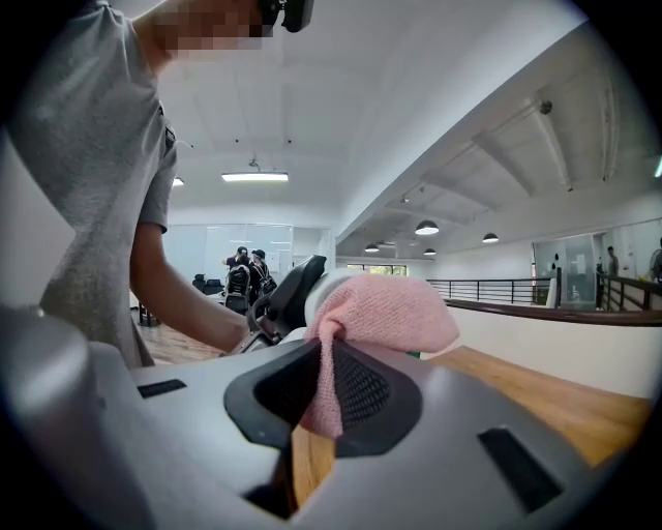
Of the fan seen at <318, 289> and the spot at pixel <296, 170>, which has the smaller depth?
The fan seen at <318, 289>.
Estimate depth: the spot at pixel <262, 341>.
14.6 centimeters.
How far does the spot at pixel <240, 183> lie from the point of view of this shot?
330.4 centimeters.
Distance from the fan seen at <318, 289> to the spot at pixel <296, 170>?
388.8 centimeters.
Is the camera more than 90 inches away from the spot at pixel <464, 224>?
Yep.
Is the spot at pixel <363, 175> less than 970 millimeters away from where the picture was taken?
Nope.
